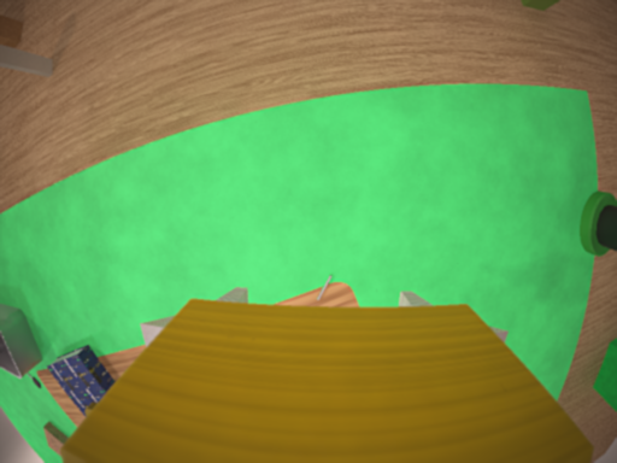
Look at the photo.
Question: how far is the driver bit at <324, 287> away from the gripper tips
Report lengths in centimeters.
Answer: Estimated at 17 centimeters.

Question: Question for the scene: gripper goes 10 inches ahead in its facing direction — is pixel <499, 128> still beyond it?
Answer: no

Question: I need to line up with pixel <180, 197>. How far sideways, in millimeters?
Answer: 146 millimeters to the left, more or less.

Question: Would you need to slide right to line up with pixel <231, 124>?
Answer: no

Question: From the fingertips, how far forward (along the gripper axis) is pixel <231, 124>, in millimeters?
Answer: That'd be 160 millimeters.

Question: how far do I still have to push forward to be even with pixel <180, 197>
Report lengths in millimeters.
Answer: Roughly 160 millimeters ahead of the tips.

